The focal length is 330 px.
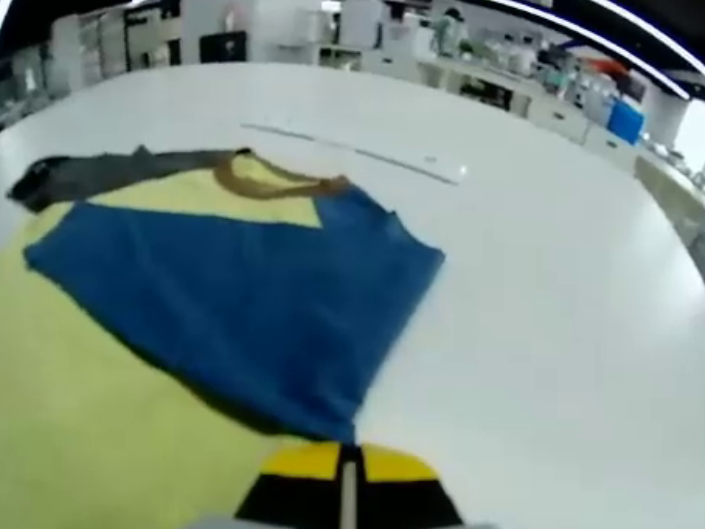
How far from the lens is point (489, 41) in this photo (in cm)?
396.6

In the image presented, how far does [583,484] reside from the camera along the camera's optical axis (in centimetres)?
10.2

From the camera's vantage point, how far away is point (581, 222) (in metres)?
0.293

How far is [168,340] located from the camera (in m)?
0.142

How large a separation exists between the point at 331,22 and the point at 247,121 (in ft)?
7.881

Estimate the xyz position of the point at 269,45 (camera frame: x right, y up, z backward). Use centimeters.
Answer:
(-67.5, 186.0, -224.4)

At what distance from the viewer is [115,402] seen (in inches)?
4.50

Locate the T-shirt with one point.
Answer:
(67, 419)

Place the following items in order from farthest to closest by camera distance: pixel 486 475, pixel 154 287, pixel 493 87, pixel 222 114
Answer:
pixel 493 87, pixel 222 114, pixel 154 287, pixel 486 475

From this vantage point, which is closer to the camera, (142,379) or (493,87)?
(142,379)

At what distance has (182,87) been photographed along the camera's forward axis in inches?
25.35

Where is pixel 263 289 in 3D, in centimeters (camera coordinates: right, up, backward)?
(-4.9, -1.3, -17.6)

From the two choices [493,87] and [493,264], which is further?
[493,87]

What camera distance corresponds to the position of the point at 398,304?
0.575 feet

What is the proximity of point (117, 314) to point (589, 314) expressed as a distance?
1.009 ft

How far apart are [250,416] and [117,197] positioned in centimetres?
24.6

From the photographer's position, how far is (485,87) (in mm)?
3640

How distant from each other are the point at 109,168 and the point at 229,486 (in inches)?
14.23
